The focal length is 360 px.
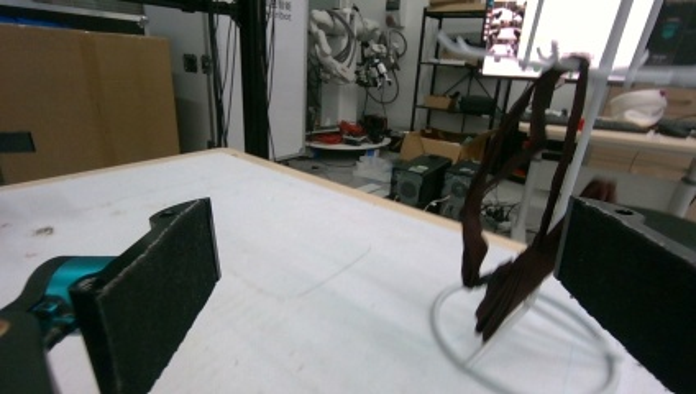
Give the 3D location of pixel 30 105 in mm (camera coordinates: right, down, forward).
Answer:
(-1384, -396, 1547)

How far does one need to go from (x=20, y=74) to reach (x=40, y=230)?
1607 mm

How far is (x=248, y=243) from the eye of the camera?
400 mm

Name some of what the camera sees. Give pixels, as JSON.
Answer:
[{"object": "bow tie", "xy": [509, 284]}]

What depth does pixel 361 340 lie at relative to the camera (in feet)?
0.89

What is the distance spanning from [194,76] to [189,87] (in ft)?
0.28

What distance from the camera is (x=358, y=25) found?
3.04 meters

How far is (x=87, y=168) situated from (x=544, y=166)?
87.89 inches

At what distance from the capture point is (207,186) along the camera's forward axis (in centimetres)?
56.0

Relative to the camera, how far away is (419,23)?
3.21 meters

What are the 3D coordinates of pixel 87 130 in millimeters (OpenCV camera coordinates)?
(-1259, -320, 1716)

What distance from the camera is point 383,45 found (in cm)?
321.2

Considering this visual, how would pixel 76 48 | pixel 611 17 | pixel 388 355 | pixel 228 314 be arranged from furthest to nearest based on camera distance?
pixel 76 48 > pixel 611 17 > pixel 228 314 > pixel 388 355

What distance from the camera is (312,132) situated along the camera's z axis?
3094 mm

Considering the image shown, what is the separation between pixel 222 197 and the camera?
1.695 ft

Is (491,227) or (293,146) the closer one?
(491,227)

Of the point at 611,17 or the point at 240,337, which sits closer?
the point at 240,337

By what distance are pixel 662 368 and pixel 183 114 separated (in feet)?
8.44
